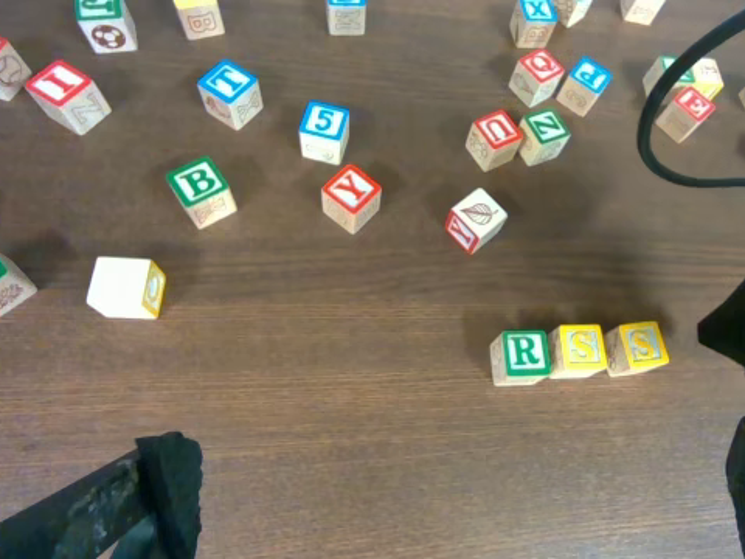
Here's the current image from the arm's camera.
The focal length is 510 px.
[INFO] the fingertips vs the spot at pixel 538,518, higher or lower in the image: higher
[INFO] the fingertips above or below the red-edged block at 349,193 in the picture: below
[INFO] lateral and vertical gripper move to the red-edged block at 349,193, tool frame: 7cm to the left; 3cm down
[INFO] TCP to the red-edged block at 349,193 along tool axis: 26cm
